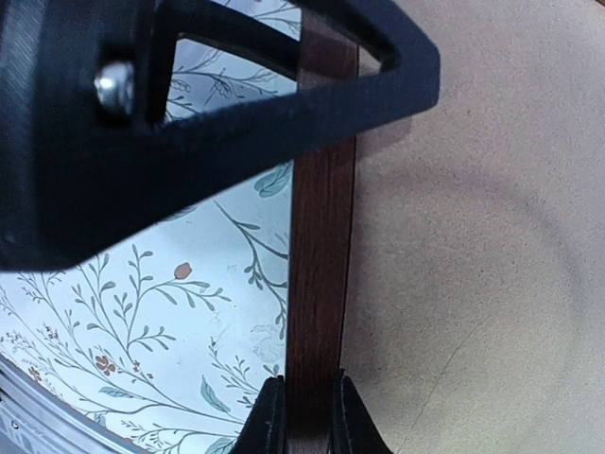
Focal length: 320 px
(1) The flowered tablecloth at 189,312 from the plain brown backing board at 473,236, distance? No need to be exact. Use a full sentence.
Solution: The flowered tablecloth at 189,312 and the plain brown backing board at 473,236 sit about 143 millimetres from each other.
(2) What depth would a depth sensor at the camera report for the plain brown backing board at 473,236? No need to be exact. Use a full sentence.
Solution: Seen from the camera, the plain brown backing board at 473,236 lies at a depth of 125 millimetres.
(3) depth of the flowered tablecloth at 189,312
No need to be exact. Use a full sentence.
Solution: Looking through the camera, the flowered tablecloth at 189,312 is about 159 millimetres away.
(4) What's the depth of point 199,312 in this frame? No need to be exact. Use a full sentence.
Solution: In this image, the depth of point 199,312 is roughly 159 millimetres.
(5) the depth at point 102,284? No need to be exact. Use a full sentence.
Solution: The distance between the camera and point 102,284 comes out to 161 millimetres.
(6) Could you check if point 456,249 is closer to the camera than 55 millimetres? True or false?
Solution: False.
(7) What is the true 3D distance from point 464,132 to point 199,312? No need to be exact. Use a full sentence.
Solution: The straight-line distance between point 464,132 and point 199,312 is 153 millimetres.
